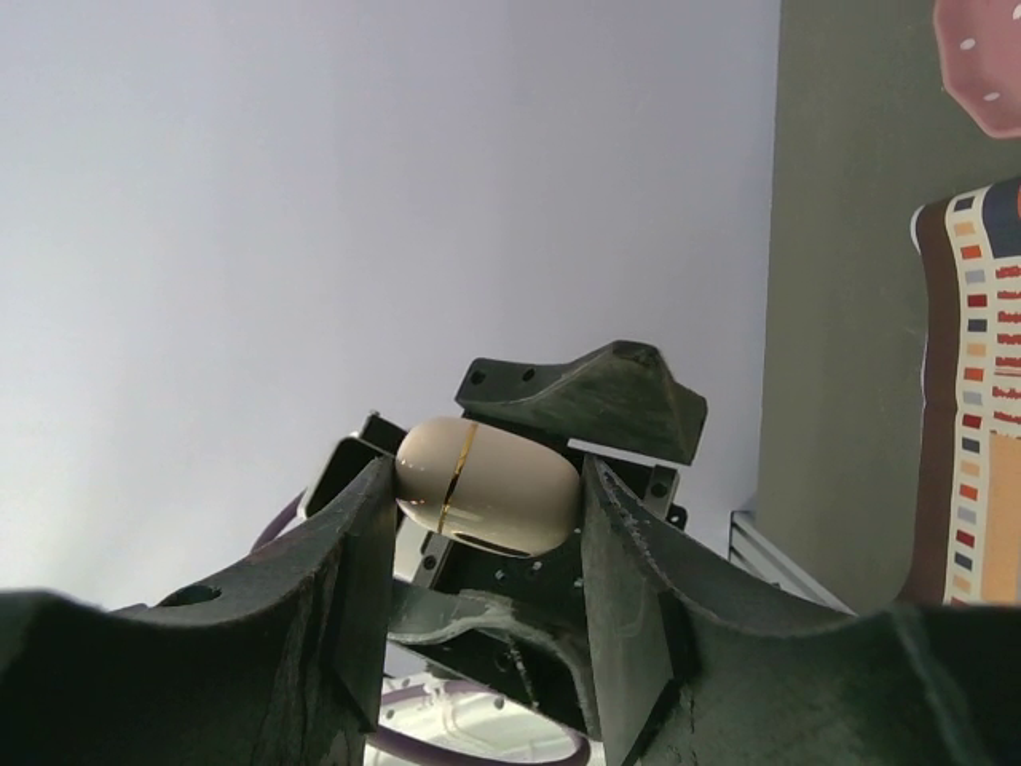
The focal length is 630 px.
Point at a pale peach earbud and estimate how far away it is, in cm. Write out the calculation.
Position in the image: (480, 485)
Edge pixels: (468, 542), (505, 432)
Size in pixels = sqrt((505 - 468)**2 + (542 - 432)**2) = 116 px
True size ~ 2.8 cm
Depth = focal length * true size / size in pixels = 630 * 2.8 / 116 = 15.2 cm
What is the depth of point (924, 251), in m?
0.388
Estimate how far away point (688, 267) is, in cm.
68.4
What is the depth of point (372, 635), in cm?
10.9
